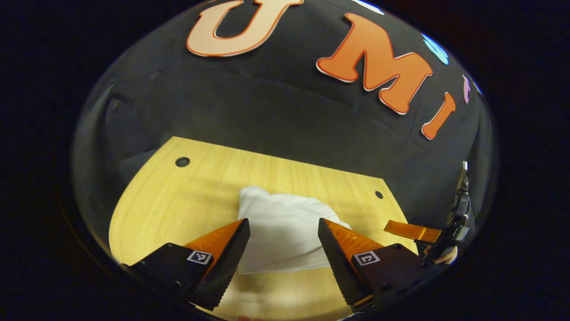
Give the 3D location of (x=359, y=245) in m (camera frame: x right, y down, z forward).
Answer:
(0.061, 0.075, 0.085)

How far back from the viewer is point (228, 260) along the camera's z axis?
73 mm

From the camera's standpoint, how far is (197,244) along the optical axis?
3.16 inches

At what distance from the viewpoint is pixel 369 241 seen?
87 millimetres

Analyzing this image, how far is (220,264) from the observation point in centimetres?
6.2

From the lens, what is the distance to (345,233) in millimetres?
111

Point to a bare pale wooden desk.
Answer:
(187, 200)

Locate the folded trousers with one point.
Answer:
[285, 232]

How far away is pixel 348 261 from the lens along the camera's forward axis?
67mm

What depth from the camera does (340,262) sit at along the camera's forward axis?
0.235ft

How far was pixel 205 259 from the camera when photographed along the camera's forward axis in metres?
0.059

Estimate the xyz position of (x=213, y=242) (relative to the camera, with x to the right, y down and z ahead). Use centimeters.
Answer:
(-5.8, 7.4, 8.8)
